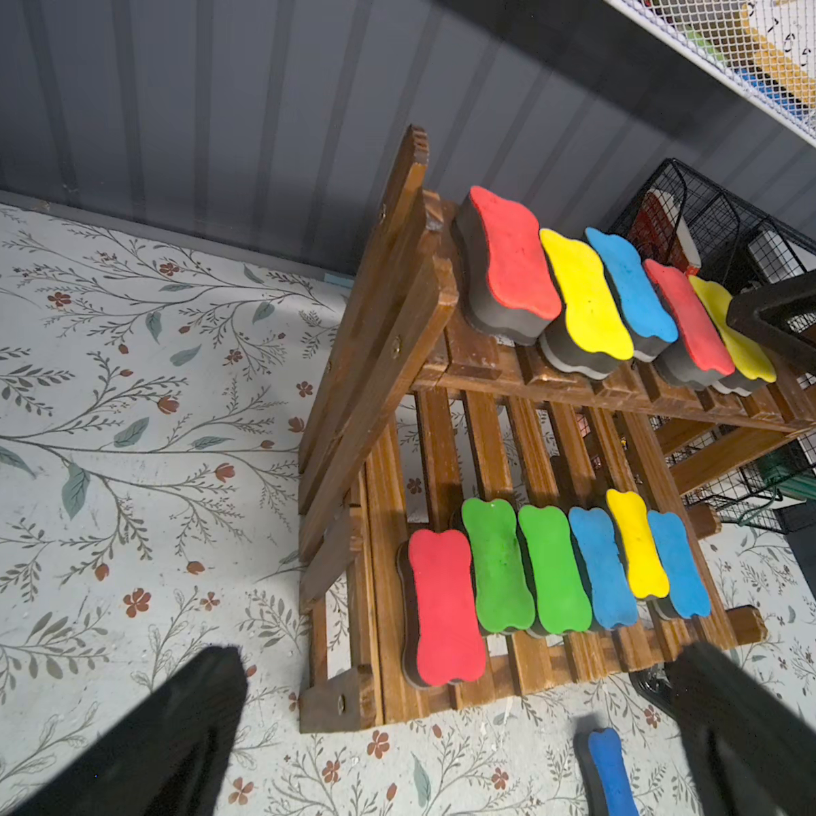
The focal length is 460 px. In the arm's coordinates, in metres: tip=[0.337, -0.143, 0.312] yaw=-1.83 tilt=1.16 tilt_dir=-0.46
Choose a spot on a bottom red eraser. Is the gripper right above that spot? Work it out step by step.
Bottom red eraser: at (449, 647)
Spot straight below the gripper: (276, 744)
Offset right in the image ≈ 0.053 m
Offset up in the image ≈ 0.030 m
Image right, in the arm's axes = (cos(yaw), sin(yaw)) = (cos(-1.83), sin(-1.83)) = (-0.256, -0.967)
Image up, in the arm's axes = (-sin(yaw), cos(yaw)) = (0.967, -0.256)
Move = offset right * image right + offset up * image up = 0.053 * (-0.256, -0.967) + 0.030 * (0.967, -0.256) = (0.015, -0.059) m
New position = tip + move = (0.337, -0.143) + (0.015, -0.059) = (0.352, -0.202) m
Distance to move = sqrt(0.015^2 + (-0.059)^2) = 0.061 m
Lined up (within 0.02 m)? 0.061 >= 0.02, so no
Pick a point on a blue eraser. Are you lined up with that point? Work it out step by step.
Blue eraser: at (590, 522)
Spot straight below the gripper: (276, 744)
Offset right in the image ≈ 0.153 m
Offset up in the image ≈ 0.108 m
Image right, in the arm's axes = (cos(yaw), sin(yaw)) = (cos(-1.83), sin(-1.83)) = (-0.256, -0.967)
Image up, in the arm's axes = (-sin(yaw), cos(yaw)) = (0.967, -0.256)
Move = offset right * image right + offset up * image up = 0.153 * (-0.256, -0.967) + 0.108 * (0.967, -0.256) = (0.065, -0.176) m
New position = tip + move = (0.337, -0.143) + (0.065, -0.176) = (0.402, -0.319) m
Distance to move = sqrt(0.065^2 + (-0.176)^2) = 0.188 m
Lined up (within 0.02 m)? 0.188 >= 0.02, so no
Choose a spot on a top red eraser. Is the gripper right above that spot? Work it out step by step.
Top red eraser: at (517, 273)
Spot straight below the gripper: (276, 744)
Offset right in the image ≈ 0.029 m
Offset up in the image ≈ 0.134 m
Image right, in the arm's axes = (cos(yaw), sin(yaw)) = (cos(-1.83), sin(-1.83)) = (-0.256, -0.967)
Image up, in the arm's axes = (-sin(yaw), cos(yaw)) = (0.967, -0.256)
Move = offset right * image right + offset up * image up = 0.029 * (-0.256, -0.967) + 0.134 * (0.967, -0.256) = (0.122, -0.062) m
New position = tip + move = (0.337, -0.143) + (0.122, -0.062) = (0.459, -0.205) m
Distance to move = sqrt(0.122^2 + (-0.062)^2) = 0.137 m
Lined up (within 0.02 m)? 0.137 >= 0.02, so no
